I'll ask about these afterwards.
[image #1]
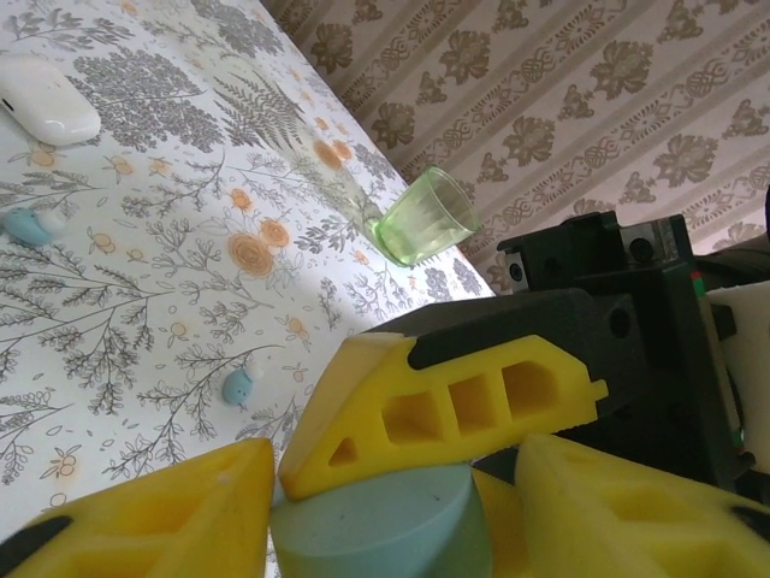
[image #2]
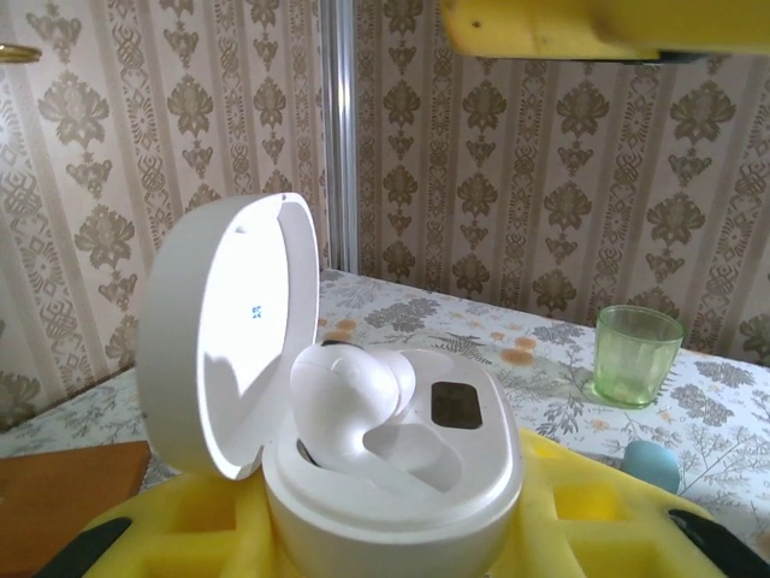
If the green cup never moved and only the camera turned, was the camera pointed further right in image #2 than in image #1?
no
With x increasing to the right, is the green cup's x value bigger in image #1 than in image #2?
no
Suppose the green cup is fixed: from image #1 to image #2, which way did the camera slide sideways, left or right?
left
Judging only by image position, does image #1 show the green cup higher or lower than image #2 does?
higher
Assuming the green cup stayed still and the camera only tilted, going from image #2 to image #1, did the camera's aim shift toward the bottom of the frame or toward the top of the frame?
toward the bottom of the frame
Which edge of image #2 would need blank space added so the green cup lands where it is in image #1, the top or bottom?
bottom
